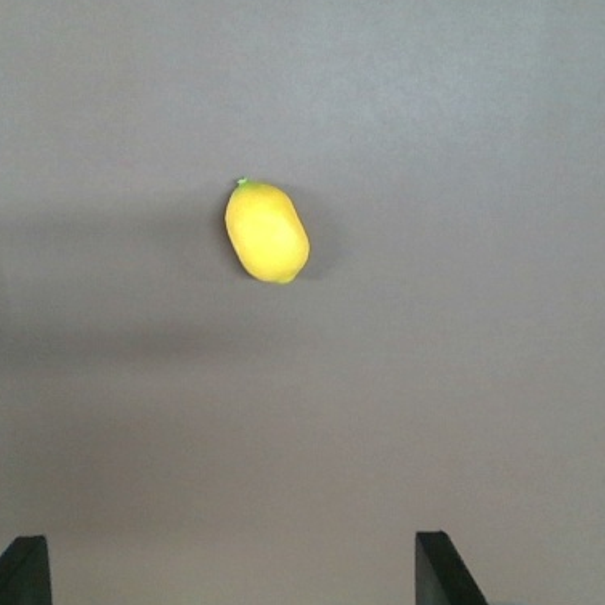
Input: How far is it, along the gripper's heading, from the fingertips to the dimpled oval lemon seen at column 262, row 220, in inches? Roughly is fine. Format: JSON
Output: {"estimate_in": 13}
